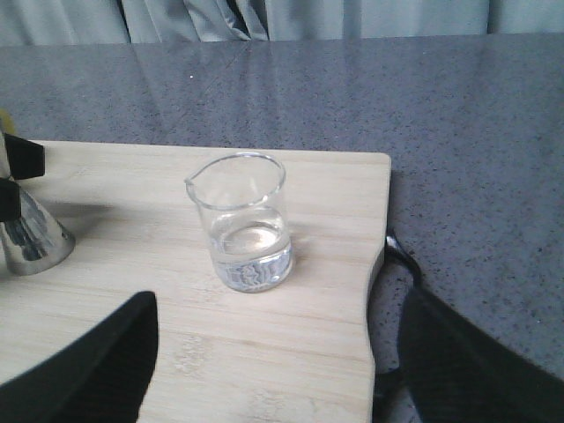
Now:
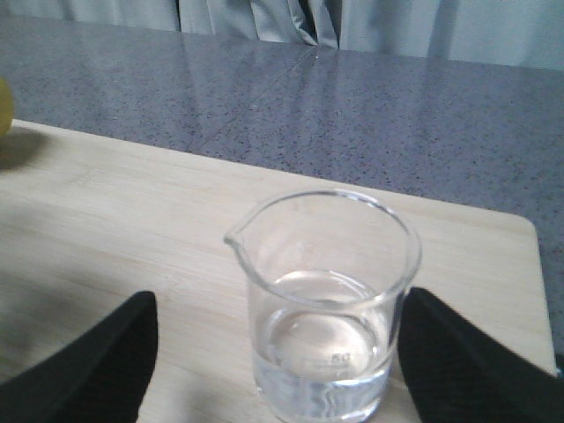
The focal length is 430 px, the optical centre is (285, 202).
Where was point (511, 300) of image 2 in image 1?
[365, 204]
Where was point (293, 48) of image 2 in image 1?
[230, 44]
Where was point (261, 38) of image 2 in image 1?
[202, 39]
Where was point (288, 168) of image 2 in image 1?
[230, 146]
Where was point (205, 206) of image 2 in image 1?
[169, 179]
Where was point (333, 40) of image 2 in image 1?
[263, 34]
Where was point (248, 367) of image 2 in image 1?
[205, 262]
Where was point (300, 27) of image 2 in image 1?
[233, 27]
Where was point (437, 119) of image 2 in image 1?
[344, 91]
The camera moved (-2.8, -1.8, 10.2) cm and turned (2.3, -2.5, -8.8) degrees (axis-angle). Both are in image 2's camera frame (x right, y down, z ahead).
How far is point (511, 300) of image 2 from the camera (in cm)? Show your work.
In image 1: (365, 204)
Lens distortion: small
Corrected for the turn = (365, 204) rotated by (-2.3, 2.5, 8.8) degrees = (382, 235)
Disparity in x = 382 - 511 = -129 px
Pixels from centre = 382 - 285 = 97 px
Depth = (focal length * move right - pixels from centre * move ahead) / disparity = (430 * (-2.8) - 97 * 10.2) / (-129) = (-1204 - 989.4) / (-129) = -2193.4 / (-129) = 17.0 cm
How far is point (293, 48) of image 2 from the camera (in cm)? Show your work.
In image 1: (230, 44)
Lens distortion: small
Corrected for the turn = (230, 44) rotated by (-2.3, 2.5, 8.8) degrees = (273, 59)
Disparity in x = 273 - 293 = -20 px
Pixels from centre = 273 - 285 = -12 px
Depth = (focal length * move right - pixels from centre * move ahead) / disparity = (430 * (-2.8) - (-12) * 10.2) / (-20) = (-1204 - (-122.4)) / (-20) = -1081.6 / (-20) = 54.1 cm
